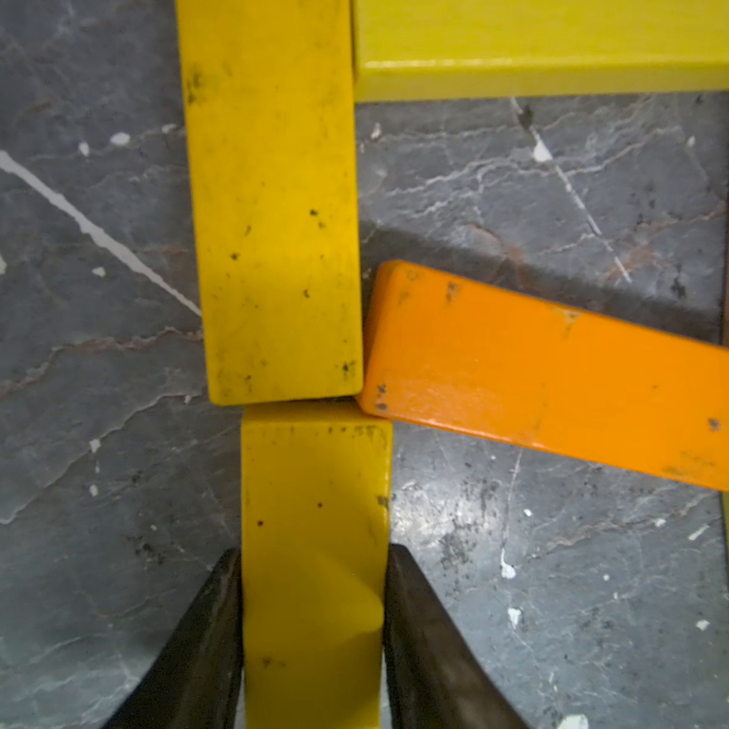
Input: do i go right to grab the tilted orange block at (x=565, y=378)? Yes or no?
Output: Yes.
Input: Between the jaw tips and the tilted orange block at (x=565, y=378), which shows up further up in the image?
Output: The tilted orange block at (x=565, y=378).
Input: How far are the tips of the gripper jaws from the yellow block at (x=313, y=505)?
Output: 2.8 centimeters.
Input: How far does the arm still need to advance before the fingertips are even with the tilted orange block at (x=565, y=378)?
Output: 0.8 centimeters.
